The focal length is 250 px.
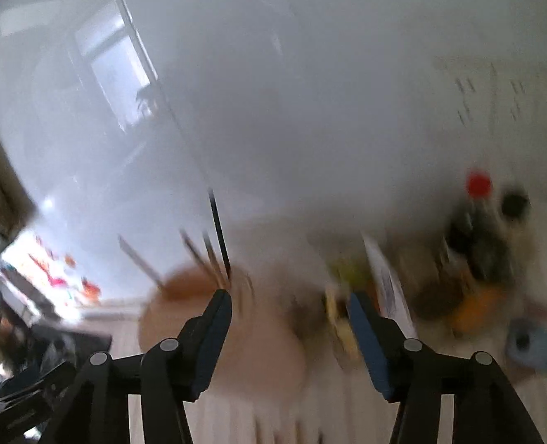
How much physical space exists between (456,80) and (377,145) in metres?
0.123

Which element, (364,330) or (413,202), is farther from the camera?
(413,202)

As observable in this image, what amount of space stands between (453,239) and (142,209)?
425 millimetres

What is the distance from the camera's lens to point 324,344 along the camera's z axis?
305mm

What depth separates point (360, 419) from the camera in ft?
0.703

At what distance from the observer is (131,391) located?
0.060 meters

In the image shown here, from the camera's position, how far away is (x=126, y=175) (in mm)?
290

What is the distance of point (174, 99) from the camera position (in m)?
0.230

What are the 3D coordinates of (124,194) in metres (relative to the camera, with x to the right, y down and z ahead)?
(-0.210, -0.039, 0.310)

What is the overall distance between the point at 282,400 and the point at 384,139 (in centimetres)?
33.4

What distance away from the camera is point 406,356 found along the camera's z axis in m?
0.064

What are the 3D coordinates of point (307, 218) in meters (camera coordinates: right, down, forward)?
(0.043, -0.004, 0.322)

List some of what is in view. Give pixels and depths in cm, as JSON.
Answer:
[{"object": "holder", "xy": [264, 351], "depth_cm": 22.3}, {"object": "red cap", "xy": [479, 184], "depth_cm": 21.1}]

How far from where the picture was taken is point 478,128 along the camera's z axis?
211 millimetres

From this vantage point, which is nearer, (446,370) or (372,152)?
(446,370)

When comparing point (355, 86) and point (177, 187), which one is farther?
point (177, 187)

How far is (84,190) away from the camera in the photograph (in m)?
0.305

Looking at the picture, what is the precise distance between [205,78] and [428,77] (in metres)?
0.226
